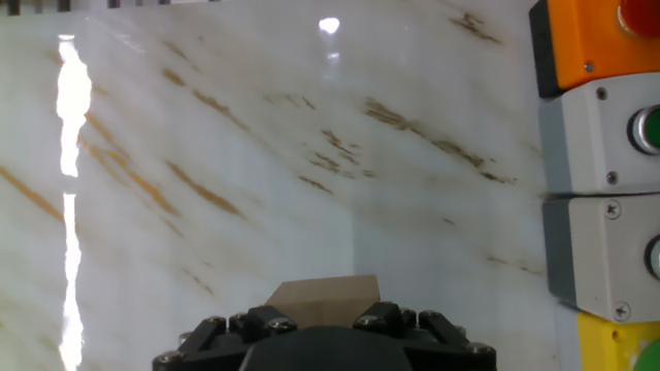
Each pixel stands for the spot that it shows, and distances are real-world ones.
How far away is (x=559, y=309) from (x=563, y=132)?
0.133m

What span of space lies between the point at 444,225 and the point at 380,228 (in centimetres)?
5.0

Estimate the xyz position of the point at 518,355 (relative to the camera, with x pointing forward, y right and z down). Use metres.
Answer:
(0.352, 0.139, 0.131)

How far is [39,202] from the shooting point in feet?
1.185

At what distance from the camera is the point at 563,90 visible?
1.078 feet

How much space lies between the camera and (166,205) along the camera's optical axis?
1.183 feet

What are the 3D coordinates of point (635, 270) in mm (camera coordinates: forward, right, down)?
(273, 176, 52)

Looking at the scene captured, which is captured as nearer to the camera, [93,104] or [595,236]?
[595,236]

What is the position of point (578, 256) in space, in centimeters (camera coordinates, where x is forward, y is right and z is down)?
(30.4, 15.9, 4.9)

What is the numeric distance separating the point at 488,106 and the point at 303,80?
0.473 feet

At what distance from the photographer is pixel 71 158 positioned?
36.3 centimetres

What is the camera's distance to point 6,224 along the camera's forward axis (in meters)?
0.361

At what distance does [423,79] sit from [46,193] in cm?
30.4

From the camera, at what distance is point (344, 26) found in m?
0.365

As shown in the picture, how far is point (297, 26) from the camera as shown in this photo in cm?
36.5

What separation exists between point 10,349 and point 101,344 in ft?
0.233

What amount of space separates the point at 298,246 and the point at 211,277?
0.070 metres

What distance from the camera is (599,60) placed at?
29.7 centimetres

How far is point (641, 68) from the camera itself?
0.968 ft

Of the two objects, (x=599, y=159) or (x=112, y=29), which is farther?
(x=112, y=29)
